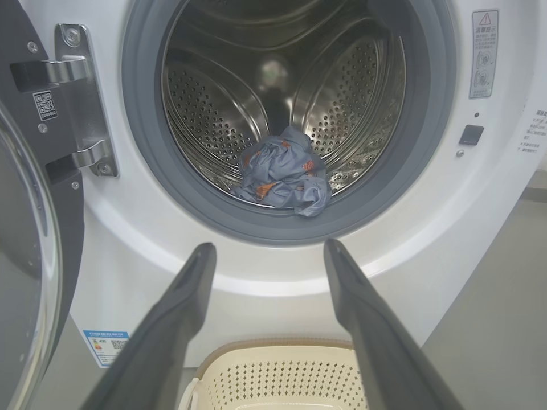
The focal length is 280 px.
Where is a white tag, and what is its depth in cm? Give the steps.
Location: (45, 106)
Edge pixels: (41, 92), (49, 119)
Apparent size = √((49 - 41)² + (119 - 92)²) = 28 px
Actual size ≈ 2.0 cm
Distance from the camera = focal length · actual size / apparent size = 280 · 2.0 / 28 = 20.0 cm
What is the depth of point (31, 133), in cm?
18.9
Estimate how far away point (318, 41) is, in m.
0.49
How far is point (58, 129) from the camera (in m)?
0.22
